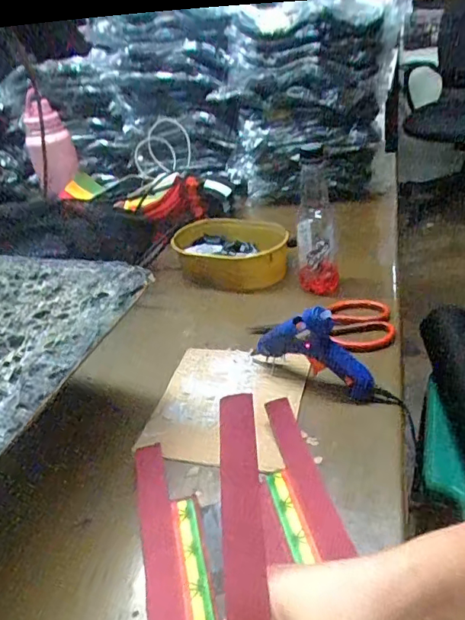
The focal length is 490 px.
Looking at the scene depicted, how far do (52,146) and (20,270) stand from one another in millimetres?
471

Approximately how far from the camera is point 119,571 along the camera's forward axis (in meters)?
0.40

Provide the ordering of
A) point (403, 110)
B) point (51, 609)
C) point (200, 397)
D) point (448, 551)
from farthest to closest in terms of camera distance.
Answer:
point (403, 110) → point (200, 397) → point (51, 609) → point (448, 551)

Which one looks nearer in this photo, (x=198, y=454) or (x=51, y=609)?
(x=51, y=609)

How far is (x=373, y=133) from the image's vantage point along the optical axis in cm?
93.5

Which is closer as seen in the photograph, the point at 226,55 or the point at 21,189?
the point at 226,55

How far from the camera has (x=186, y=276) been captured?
2.508 ft

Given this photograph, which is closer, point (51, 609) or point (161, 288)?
point (51, 609)

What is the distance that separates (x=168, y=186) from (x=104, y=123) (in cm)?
32.1

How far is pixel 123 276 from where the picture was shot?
0.50 metres

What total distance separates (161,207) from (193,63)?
0.29 meters

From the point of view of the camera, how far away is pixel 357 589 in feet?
0.92

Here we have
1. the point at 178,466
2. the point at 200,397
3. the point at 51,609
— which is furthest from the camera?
the point at 200,397

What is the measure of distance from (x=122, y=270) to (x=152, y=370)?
15.9 centimetres

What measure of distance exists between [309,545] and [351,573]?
101 millimetres

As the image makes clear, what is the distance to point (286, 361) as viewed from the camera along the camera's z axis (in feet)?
1.89

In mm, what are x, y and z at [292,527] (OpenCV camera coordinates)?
(48, 176, 399)

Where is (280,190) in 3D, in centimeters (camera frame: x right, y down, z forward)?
(9.8, -24.4, 100.7)

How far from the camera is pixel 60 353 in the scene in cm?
41.4

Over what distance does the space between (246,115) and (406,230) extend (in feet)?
4.78

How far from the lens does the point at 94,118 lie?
3.456ft

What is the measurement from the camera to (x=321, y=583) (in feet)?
0.93

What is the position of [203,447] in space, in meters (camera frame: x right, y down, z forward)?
(-0.029, 0.136, 0.487)
